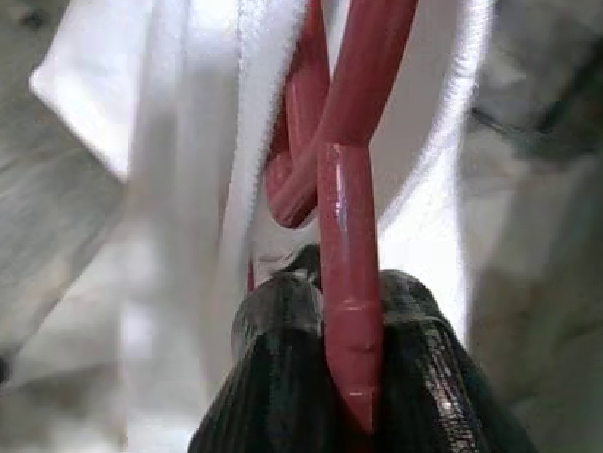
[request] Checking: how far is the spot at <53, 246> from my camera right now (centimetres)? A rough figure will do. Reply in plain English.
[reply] In this image, the depth of the spot at <53, 246> is roughly 85 cm.
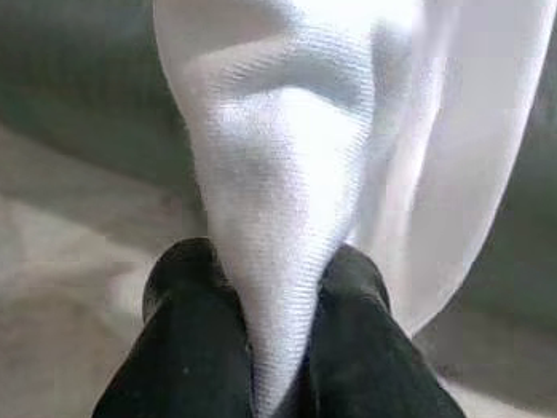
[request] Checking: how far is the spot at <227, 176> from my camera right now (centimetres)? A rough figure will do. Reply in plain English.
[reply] In this image, the depth of the spot at <227, 176> is roughly 7 cm.
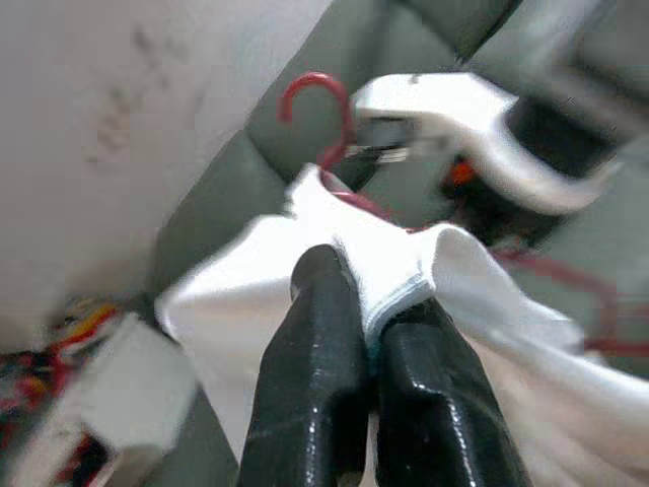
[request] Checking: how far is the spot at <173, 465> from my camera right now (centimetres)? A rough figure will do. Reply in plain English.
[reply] In this image, the depth of the spot at <173, 465> is roughly 95 cm.
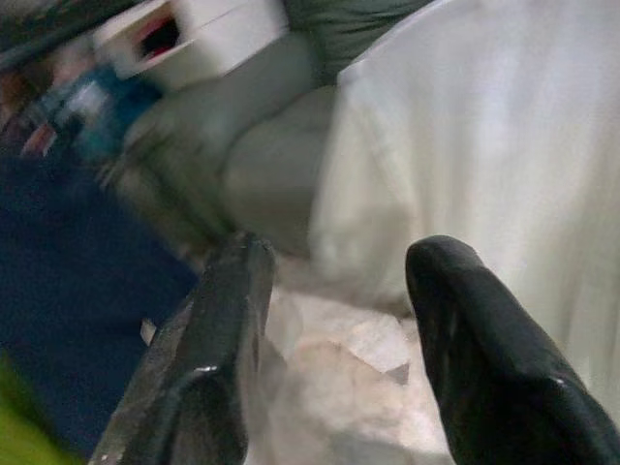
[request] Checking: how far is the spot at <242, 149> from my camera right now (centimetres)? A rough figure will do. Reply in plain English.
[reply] In this image, the depth of the spot at <242, 149> is roughly 94 cm.
